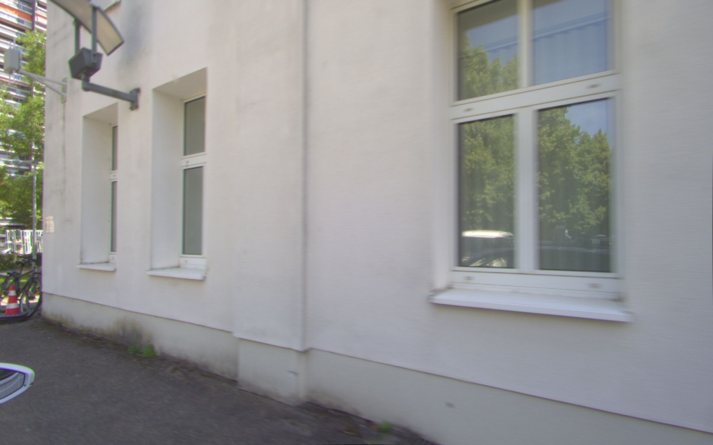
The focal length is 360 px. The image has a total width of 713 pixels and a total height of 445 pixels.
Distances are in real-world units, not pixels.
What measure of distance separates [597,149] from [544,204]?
2.30 ft

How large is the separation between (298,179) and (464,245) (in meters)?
1.57

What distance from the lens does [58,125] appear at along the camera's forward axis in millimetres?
6304

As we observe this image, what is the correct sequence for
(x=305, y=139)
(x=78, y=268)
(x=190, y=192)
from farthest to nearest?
(x=78, y=268), (x=190, y=192), (x=305, y=139)

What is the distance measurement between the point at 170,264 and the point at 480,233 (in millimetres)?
3960

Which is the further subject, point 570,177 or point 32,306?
point 32,306

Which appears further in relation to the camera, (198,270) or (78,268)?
(78,268)

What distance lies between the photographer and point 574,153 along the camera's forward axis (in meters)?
2.94

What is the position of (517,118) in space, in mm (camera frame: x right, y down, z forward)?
(1242, -830, 2829)

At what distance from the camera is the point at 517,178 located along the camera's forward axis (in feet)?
10.2

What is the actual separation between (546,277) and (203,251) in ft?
12.8

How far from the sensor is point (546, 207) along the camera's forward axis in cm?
261

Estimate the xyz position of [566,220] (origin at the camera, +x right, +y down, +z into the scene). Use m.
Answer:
(1.65, -0.07, 2.87)

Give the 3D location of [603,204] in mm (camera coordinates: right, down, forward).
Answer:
(1915, -184, 2829)

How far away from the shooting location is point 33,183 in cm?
1782

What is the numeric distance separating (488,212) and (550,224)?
0.53 meters

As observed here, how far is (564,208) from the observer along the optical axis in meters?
2.73

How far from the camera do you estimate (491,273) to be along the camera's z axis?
110 inches

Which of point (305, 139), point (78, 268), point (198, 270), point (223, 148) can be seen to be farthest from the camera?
point (78, 268)

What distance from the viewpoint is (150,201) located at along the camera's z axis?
15.3 ft

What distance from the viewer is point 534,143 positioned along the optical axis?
2.66 metres

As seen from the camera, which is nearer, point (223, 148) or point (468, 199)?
point (468, 199)

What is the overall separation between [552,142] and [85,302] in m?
6.65
